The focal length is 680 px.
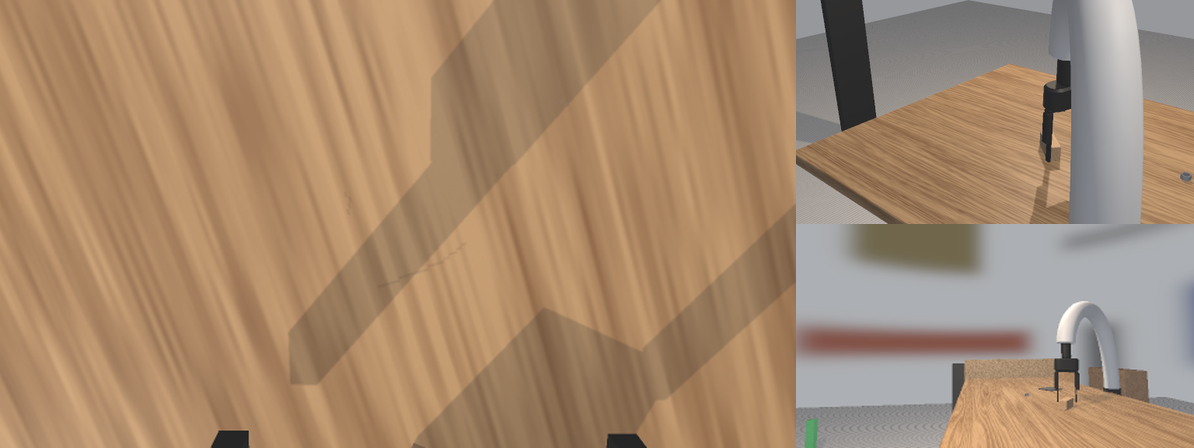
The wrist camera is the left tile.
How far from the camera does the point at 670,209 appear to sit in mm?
132

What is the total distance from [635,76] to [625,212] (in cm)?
2.6

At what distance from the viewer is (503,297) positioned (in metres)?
0.137

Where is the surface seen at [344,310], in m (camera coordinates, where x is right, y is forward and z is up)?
(-0.011, 0.137, -0.017)

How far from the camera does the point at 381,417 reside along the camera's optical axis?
143mm

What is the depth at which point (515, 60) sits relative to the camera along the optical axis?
126 mm

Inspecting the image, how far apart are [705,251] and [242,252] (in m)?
0.091

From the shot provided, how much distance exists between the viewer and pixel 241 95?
12.8 centimetres

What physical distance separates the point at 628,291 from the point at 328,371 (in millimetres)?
63

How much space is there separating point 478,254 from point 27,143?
3.51 inches

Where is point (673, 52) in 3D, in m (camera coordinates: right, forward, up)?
(0.051, 0.126, 0.032)

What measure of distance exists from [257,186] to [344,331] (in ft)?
0.112

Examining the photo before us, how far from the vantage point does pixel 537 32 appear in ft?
0.411

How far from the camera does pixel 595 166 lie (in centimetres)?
13.1

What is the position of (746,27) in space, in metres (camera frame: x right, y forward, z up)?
(0.064, 0.125, 0.036)

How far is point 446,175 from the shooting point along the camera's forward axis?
0.131 meters

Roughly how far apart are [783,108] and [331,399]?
0.105 m

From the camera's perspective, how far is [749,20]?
12.5 cm
